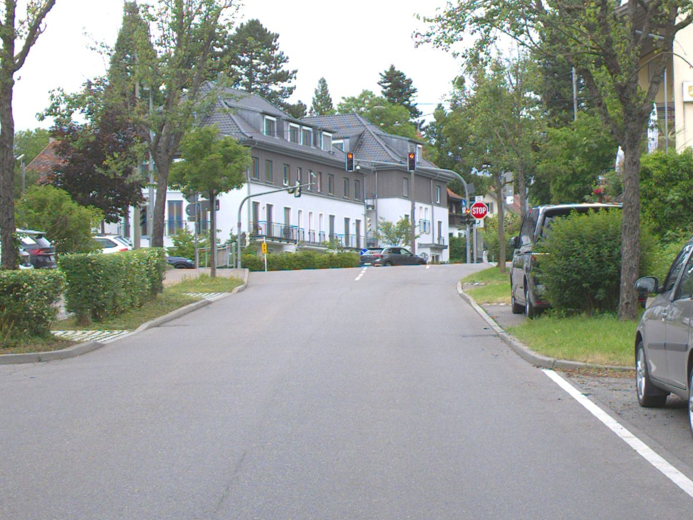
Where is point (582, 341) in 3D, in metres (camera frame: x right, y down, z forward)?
(2.83, 0.97, 21.21)

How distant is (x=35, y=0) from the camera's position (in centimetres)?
2286

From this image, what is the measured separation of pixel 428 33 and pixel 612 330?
213 inches

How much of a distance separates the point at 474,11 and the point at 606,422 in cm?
1140

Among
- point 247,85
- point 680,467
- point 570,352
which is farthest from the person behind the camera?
point 247,85

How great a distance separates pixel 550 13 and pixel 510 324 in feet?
25.9

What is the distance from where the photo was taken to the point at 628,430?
13.7 metres

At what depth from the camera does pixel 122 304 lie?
29.9 meters

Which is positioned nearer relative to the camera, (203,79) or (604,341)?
(604,341)

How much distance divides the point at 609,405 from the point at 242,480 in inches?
213

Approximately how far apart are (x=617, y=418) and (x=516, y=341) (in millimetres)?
10082

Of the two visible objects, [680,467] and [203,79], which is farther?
[203,79]

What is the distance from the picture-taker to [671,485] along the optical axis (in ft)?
35.2

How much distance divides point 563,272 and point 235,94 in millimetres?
14130

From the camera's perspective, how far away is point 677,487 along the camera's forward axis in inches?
420

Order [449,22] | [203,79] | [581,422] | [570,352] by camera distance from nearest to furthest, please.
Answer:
[581,422]
[570,352]
[449,22]
[203,79]

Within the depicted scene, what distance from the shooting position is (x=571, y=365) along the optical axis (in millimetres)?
19114

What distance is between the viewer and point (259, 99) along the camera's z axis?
37445 mm

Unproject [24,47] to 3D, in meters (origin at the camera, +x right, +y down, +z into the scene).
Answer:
(-4.07, -2.66, 22.52)

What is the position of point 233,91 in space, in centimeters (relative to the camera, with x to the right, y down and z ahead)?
(-240, -357, 3785)

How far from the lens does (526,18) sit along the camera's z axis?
21518mm

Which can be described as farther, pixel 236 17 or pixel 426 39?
pixel 236 17

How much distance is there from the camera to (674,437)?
1323cm
